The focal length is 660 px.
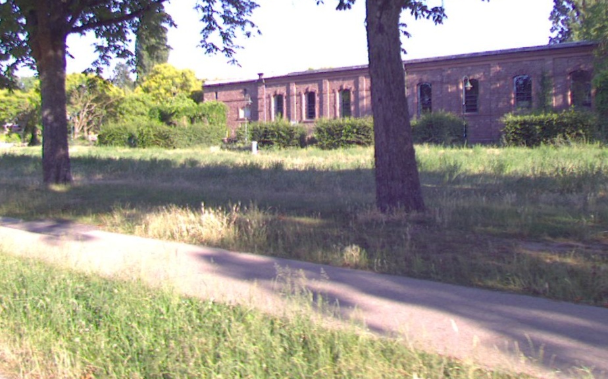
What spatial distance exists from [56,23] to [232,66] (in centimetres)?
457

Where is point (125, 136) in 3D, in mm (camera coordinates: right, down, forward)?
(-15270, -4410, 56595)

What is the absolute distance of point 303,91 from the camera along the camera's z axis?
61.8 m

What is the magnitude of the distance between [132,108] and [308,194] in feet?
191

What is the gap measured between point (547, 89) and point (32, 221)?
40655 millimetres

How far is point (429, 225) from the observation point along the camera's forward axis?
8.15 m

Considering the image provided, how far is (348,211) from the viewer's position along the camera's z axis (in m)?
9.41

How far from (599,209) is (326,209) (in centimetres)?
392

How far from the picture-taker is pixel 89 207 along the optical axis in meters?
12.8

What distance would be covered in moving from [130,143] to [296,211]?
4868 cm

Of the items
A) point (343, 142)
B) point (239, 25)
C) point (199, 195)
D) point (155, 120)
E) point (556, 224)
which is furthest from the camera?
point (155, 120)

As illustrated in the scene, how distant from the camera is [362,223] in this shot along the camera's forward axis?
856 centimetres

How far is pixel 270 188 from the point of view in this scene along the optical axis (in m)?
15.0

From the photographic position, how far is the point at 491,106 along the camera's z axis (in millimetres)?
48420

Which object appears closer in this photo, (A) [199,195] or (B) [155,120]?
(A) [199,195]

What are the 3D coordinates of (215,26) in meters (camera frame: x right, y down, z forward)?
(-2.36, -4.23, 17.33)

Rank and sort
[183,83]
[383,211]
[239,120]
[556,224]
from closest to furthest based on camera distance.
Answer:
[556,224] < [383,211] < [239,120] < [183,83]

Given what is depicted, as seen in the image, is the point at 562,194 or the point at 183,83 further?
the point at 183,83

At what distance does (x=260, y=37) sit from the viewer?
18188 mm

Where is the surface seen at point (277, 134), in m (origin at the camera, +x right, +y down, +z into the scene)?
(-1.76, -3.57, 44.04)

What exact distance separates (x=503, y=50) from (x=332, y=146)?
1646 cm

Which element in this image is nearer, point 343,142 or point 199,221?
point 199,221

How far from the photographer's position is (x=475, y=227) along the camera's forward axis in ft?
25.7
